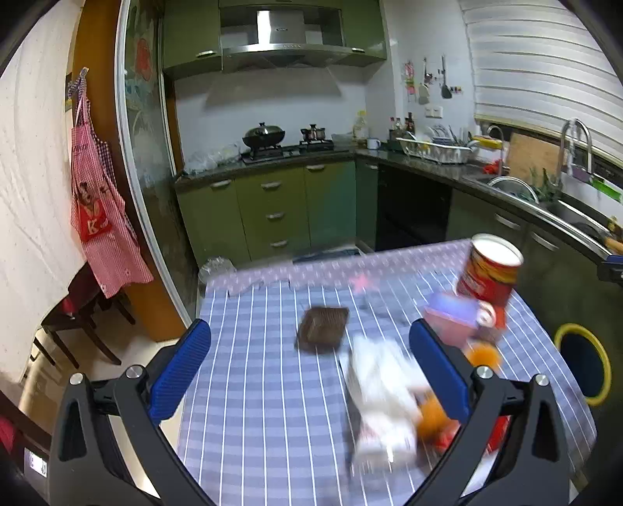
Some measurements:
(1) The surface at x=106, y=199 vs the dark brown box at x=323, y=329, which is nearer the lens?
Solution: The dark brown box at x=323, y=329
